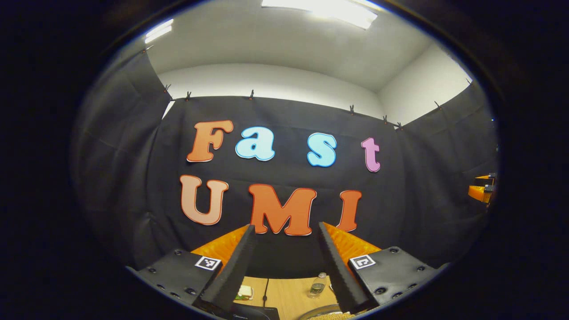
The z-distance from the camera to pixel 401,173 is 66.8 cm.
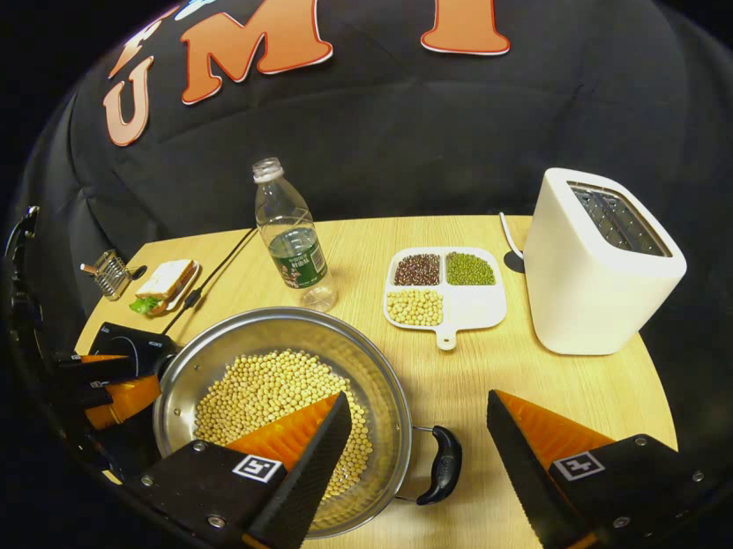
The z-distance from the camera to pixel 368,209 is 59.8 cm.
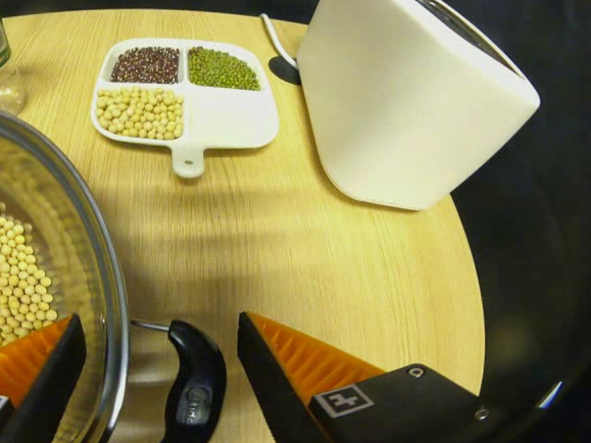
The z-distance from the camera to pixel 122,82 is 23.2 cm.
